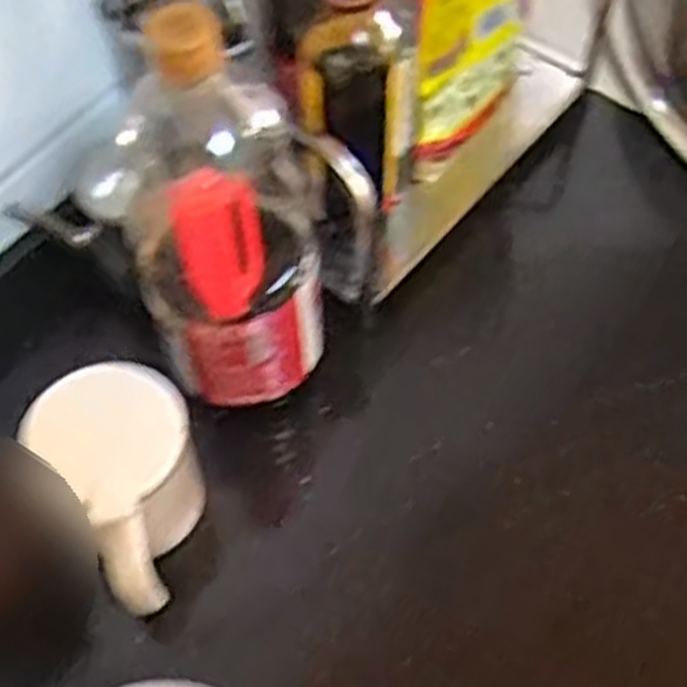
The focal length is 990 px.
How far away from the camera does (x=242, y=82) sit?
1.805 feet

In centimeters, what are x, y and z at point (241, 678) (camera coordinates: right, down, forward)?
(-7.1, 23.2, 65.7)

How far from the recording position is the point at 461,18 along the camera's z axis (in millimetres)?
765

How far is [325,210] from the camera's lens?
2.468ft

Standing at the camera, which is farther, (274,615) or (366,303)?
(366,303)

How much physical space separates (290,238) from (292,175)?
65mm

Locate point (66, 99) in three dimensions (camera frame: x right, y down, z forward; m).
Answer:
(-0.198, -0.171, 0.732)

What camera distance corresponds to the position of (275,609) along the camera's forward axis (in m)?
0.679

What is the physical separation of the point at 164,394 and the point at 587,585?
1.045 ft

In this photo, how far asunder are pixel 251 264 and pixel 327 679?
285 mm

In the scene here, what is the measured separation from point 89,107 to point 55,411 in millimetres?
263

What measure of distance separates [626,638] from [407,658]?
150 millimetres

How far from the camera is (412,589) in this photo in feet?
2.204

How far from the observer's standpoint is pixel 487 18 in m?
0.797

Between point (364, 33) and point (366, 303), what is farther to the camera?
point (366, 303)

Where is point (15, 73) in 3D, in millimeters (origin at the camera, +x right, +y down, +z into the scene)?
(-219, -177, 686)

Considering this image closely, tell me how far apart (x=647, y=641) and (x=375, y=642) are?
7.27 inches

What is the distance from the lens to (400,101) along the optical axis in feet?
2.496

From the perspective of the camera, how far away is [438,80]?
2.586 ft

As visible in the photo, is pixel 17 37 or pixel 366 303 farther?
pixel 366 303

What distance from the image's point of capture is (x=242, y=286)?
0.620 m
